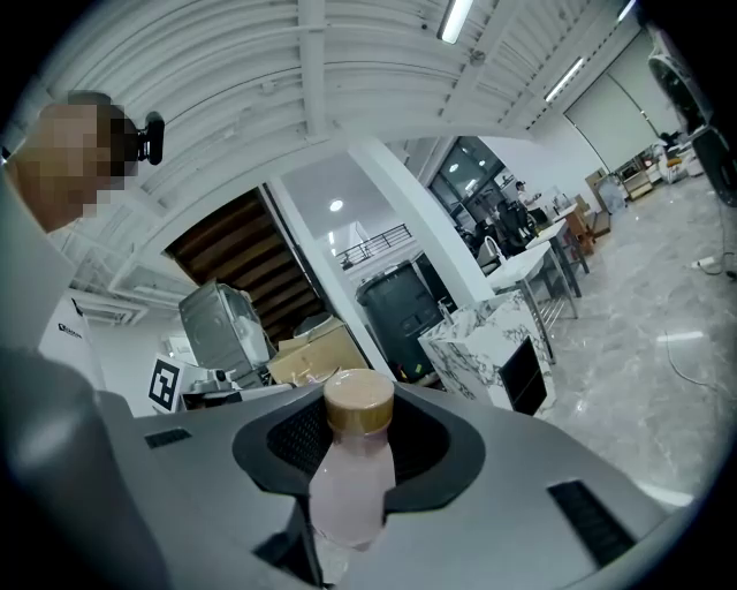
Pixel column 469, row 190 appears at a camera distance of 210.9 inches.
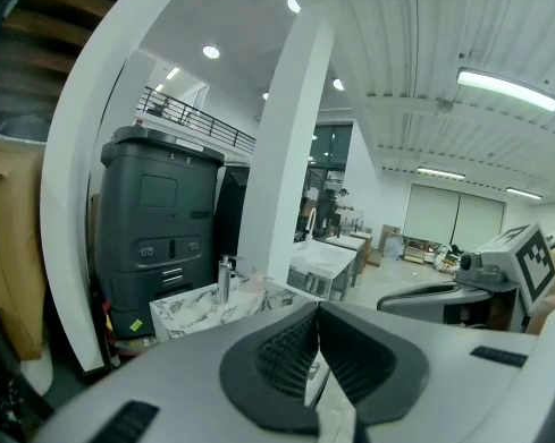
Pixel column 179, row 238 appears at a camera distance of 31.2 inches.
